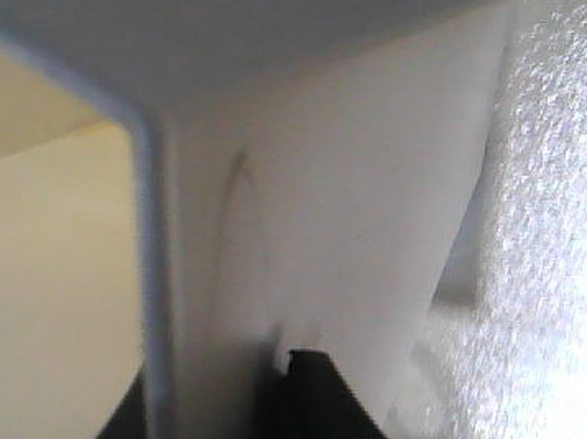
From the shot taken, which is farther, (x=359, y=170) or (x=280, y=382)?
(x=359, y=170)

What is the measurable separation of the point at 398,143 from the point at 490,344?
0.51 m

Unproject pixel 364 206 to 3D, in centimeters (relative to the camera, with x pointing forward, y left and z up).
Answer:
(15.7, -1.4, 0.3)

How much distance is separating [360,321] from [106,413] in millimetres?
193

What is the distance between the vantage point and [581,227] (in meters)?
0.61

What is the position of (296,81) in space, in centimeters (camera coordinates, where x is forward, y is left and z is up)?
(9.8, 0.0, 1.7)

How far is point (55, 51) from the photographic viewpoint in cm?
8.0

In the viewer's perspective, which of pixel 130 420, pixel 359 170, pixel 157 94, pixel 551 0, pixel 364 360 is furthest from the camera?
pixel 551 0

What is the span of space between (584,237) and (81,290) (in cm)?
38.2

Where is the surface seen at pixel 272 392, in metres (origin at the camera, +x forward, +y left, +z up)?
(0.115, 0.003, -0.024)

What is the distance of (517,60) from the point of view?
1.993 feet

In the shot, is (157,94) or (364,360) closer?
(157,94)

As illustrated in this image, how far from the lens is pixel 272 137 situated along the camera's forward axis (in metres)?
0.10

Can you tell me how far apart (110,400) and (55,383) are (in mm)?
26

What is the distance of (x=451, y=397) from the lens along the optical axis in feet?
2.20

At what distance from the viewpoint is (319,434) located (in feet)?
0.31

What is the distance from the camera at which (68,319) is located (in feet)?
1.24

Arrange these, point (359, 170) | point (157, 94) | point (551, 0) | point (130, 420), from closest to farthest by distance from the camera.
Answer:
point (157, 94)
point (130, 420)
point (359, 170)
point (551, 0)

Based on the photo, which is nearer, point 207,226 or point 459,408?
point 207,226

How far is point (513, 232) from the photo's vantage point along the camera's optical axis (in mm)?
631

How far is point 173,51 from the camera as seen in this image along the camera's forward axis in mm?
88

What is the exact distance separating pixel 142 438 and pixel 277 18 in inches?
2.32

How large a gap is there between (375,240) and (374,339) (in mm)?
32
